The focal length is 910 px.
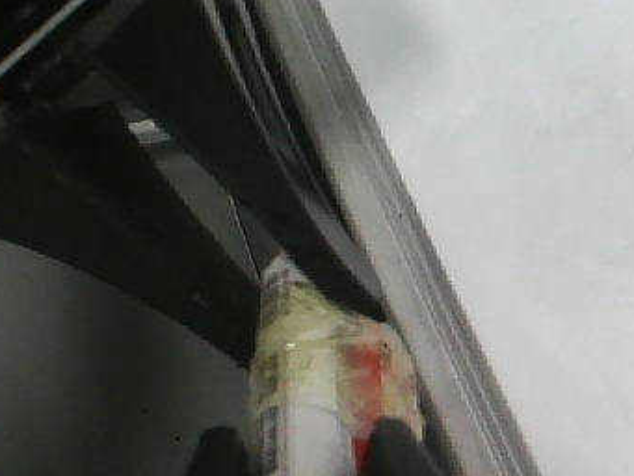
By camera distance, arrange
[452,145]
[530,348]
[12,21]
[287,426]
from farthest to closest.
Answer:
[452,145]
[530,348]
[12,21]
[287,426]

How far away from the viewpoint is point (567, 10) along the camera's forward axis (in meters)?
0.223

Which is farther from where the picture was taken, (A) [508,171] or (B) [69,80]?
(A) [508,171]

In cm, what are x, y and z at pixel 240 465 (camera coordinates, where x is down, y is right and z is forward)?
(2.5, -0.8, 9.9)

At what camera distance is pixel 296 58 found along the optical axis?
11.19 inches

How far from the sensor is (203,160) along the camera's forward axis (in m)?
0.148

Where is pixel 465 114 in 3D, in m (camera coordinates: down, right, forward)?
(-0.032, 0.039, 0.238)

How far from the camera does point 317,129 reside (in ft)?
0.892

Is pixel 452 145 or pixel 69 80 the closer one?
pixel 69 80

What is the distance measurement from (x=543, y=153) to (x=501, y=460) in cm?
7.3

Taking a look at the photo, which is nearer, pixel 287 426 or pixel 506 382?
pixel 287 426

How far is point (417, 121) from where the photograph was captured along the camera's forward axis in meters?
0.248

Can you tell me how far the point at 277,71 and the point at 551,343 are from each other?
0.435 ft

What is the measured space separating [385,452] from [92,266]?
0.079 meters

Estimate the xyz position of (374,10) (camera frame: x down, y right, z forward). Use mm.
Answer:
(-67, 17, 269)

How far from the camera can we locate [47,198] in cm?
15.5

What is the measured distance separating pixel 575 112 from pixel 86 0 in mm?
124

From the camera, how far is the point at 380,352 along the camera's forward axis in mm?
136

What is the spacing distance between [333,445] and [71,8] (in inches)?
3.13

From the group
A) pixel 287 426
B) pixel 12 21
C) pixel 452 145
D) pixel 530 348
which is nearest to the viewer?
pixel 287 426

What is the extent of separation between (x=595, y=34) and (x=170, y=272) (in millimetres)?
121

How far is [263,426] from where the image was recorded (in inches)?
4.42

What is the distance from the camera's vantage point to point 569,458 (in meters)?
0.202
